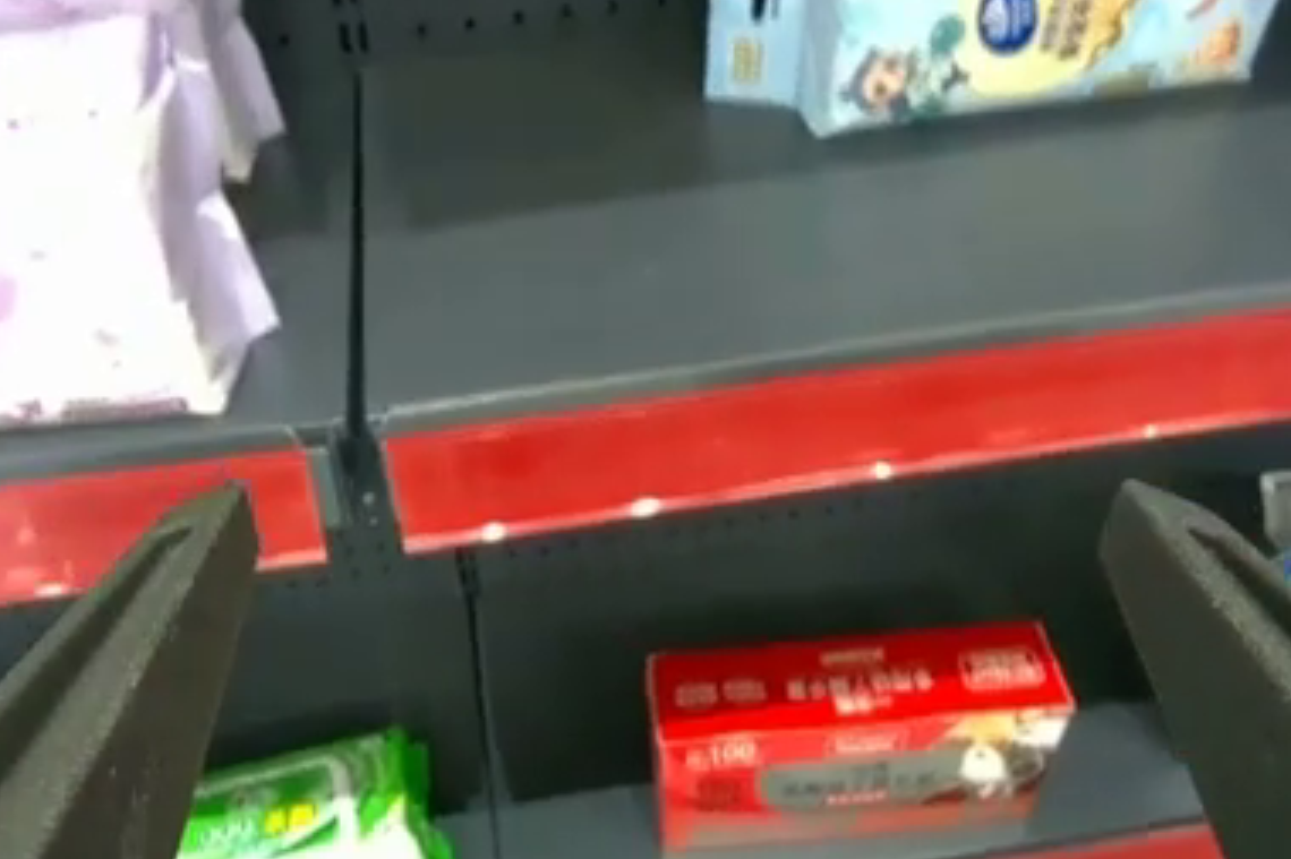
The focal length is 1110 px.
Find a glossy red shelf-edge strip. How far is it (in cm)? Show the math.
Position in the image: (881, 422)
Opposite edges: (1037, 346), (1053, 453)
Size in pixels = √((1053 − 1037)² + (453 − 346)²) = 108 px
Real size ≈ 4.0 cm
Distance = focal length × real size / size in pixels = 1110 × 4.0 / 108 = 41.1 cm
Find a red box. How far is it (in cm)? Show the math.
Position in the image: (864, 735)
Opposite edges: (656, 753), (1068, 717)
Size in pixels = √((1068 − 656)² + (753 − 717)²) = 414 px
Real size ≈ 24.0 cm
Distance = focal length × real size / size in pixels = 1110 × 24.0 / 414 = 64.3 cm
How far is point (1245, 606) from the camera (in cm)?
10.3
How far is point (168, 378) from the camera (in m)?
0.373
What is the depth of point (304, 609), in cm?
89.6
